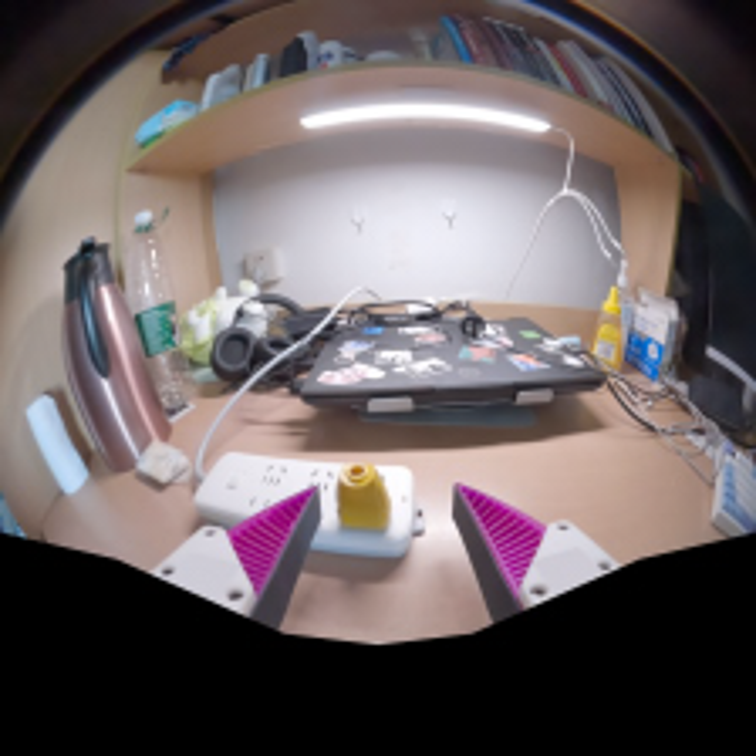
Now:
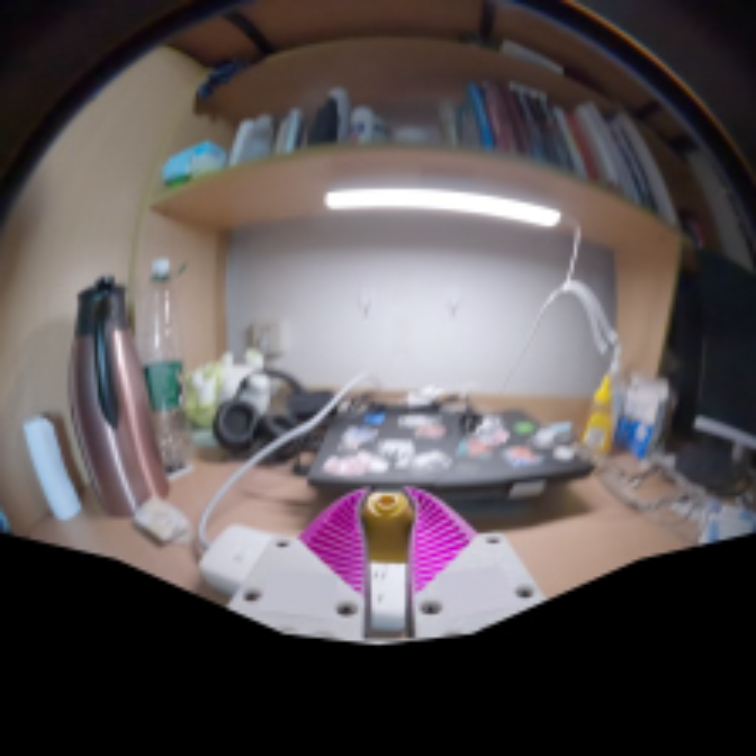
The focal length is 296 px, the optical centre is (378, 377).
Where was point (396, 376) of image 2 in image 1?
[396, 290]
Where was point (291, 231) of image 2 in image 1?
[275, 161]
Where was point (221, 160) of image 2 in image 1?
[192, 110]
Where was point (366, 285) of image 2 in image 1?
[357, 202]
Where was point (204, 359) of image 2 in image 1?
[198, 297]
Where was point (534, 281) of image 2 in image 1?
[533, 192]
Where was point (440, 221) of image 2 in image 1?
[429, 135]
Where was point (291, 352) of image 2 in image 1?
[288, 276]
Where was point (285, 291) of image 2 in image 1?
[274, 219]
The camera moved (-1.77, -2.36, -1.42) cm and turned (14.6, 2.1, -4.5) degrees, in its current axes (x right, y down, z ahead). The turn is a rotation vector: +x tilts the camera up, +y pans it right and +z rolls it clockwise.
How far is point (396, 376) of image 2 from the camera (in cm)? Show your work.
Match in image 1: (396, 290)
Lens distortion: small
With the camera's turn undone = (396, 290) rotated by (-14.6, -2.1, 4.5) degrees = (388, 369)
Parallax in x = 388 - 396 = -8 px, too small to triangulate
Estimated depth ≈ 75.1 cm
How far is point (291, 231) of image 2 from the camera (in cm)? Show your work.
Match in image 1: (275, 161)
Lens distortion: too large to triangulate
Estimated depth ≈ 68.8 cm
